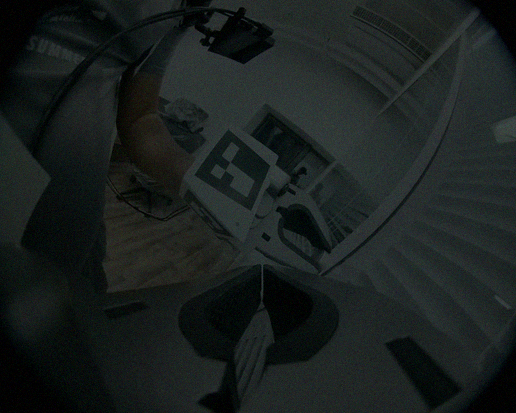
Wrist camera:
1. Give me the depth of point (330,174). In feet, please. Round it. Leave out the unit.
4
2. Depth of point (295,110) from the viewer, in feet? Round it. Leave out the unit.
5
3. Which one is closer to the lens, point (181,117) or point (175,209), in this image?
point (181,117)
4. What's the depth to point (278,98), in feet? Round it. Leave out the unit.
5
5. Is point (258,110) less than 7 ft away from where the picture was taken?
Yes
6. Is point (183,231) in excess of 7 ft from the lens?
No
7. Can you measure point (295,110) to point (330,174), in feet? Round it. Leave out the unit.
3
